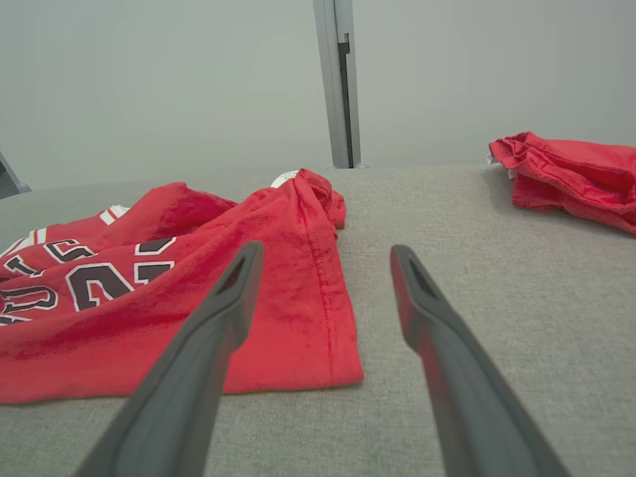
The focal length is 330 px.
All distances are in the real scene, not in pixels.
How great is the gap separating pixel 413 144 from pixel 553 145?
40.6cm

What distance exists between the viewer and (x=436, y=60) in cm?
55.7

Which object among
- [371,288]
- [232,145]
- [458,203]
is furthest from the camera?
[232,145]

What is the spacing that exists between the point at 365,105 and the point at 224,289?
619 millimetres

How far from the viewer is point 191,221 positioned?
278 mm

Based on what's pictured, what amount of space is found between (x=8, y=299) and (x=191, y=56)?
56.3 centimetres

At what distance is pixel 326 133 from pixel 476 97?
11.51 inches

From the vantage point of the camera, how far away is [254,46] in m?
0.60

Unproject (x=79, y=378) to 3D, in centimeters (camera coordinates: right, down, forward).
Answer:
(-14.4, 8.5, 19.5)

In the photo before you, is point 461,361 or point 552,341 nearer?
point 461,361

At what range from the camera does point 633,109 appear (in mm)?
529

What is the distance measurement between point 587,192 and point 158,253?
333 millimetres

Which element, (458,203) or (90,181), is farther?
(90,181)

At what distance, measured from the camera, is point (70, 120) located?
0.79 metres

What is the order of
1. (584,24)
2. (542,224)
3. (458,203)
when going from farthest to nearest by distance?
(584,24) > (458,203) > (542,224)

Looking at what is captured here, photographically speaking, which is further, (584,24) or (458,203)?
(584,24)

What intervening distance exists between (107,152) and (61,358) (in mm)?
771

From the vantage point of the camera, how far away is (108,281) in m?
0.24

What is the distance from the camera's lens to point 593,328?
0.18 metres

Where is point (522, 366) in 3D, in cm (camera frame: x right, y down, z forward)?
(10.9, 6.8, 16.7)

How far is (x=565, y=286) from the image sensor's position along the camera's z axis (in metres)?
0.20

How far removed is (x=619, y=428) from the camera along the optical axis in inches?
5.38

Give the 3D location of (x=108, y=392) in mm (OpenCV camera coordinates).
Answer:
(-122, 90, 189)
